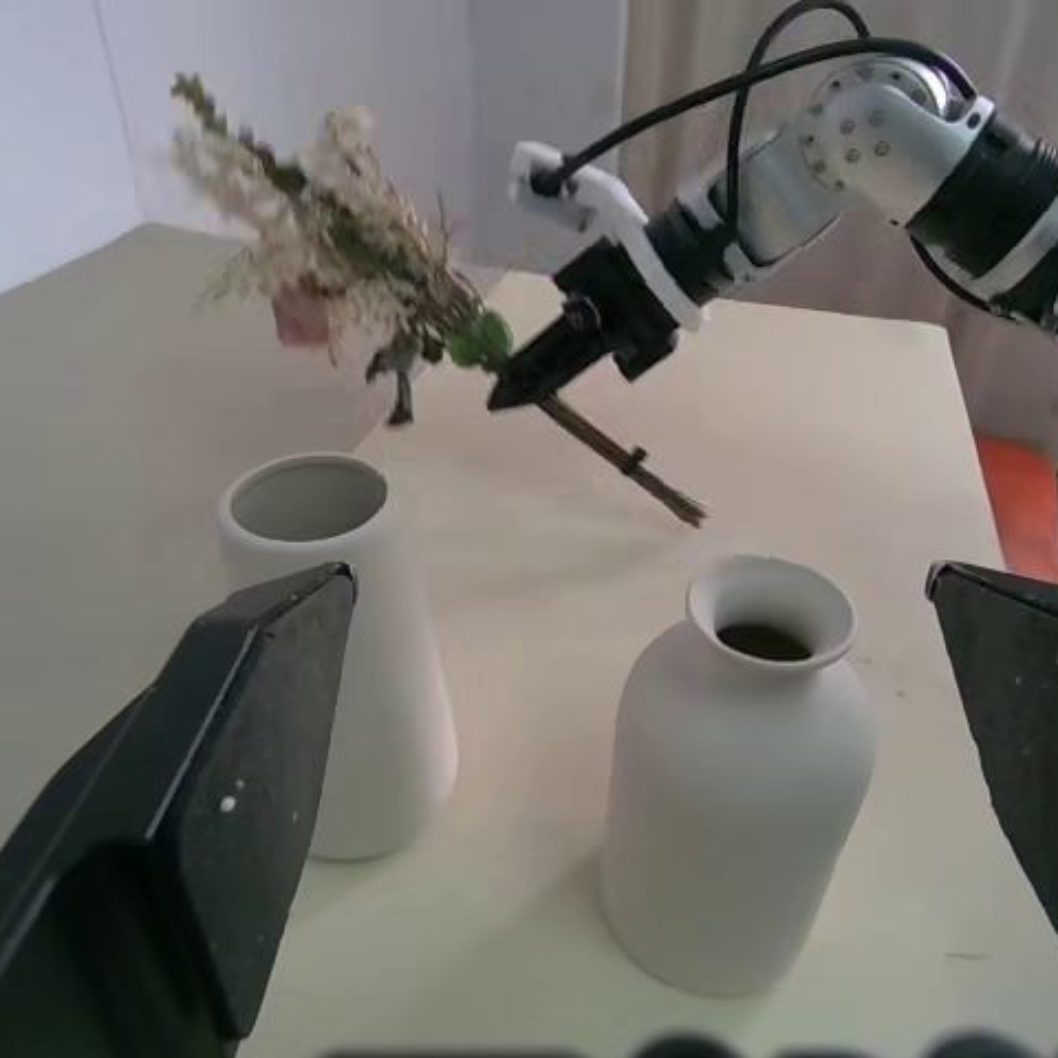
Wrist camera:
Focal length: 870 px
Operator: Need the tall vase at (746, 737)'s length. [m] Roughly is fine.
Robot: 0.14 meters
Operator: More than 0.043 meters wide: is that true of the tall vase at (746, 737)? (yes/no)
Robot: yes
